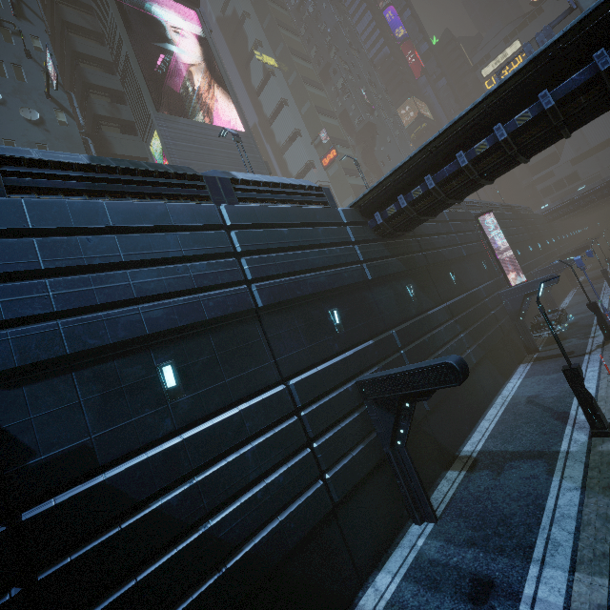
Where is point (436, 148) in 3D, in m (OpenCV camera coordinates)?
(5.07, -6.07, 11.80)

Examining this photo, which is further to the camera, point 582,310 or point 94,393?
point 582,310

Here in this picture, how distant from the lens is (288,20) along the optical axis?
56.1m

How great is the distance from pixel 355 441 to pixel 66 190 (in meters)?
10.6

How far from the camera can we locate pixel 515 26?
78938 mm

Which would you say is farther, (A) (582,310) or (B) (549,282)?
(A) (582,310)

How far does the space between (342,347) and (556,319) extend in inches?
804

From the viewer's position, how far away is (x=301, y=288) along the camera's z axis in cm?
1061

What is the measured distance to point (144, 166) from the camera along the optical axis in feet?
30.6

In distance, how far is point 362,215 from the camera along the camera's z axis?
14.7 meters

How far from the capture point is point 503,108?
1009 cm

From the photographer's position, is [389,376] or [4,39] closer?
[389,376]

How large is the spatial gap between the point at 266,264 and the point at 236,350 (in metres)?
3.05

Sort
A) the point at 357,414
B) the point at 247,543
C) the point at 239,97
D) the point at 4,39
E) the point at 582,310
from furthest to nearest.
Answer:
1. the point at 239,97
2. the point at 582,310
3. the point at 4,39
4. the point at 357,414
5. the point at 247,543

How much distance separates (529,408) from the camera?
47.5 ft

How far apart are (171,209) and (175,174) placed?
1.86 metres

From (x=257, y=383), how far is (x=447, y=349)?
35.7ft

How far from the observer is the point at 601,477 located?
883 cm

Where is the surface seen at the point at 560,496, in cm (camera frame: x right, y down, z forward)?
(737, 550, 878)

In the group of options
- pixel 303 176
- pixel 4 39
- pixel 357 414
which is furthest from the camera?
pixel 303 176

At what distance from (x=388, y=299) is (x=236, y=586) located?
36.5ft

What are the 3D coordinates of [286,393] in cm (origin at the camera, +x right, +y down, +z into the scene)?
(-54, 254, 879)

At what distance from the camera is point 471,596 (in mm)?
7031
